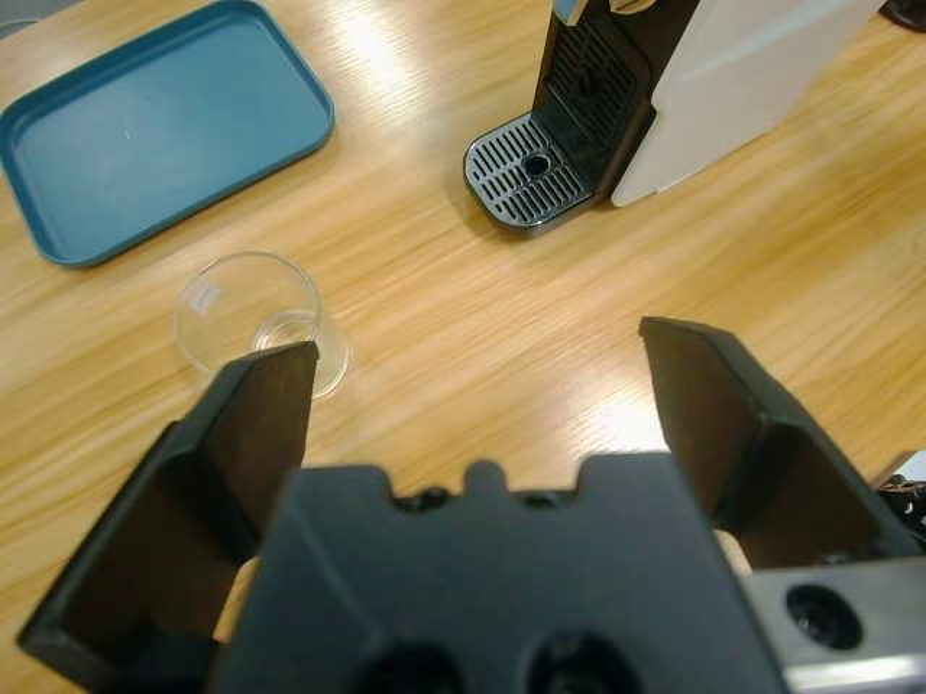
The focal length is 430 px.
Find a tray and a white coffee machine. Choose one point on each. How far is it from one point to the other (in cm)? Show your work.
Tray: at (181, 116), depth ≈ 33.7 cm
White coffee machine: at (654, 87), depth ≈ 22.4 cm
Gap across the image ≈ 33.1 cm
Depth gap = 33.7 − 22.4 = 11.3 cm
Straight-line distance = √(gap across the image² + depth gap²) = √(33.1² + 11.3²) = 35.0 cm
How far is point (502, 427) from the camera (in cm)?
30.0
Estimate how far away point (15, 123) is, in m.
0.32
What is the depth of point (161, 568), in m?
0.07
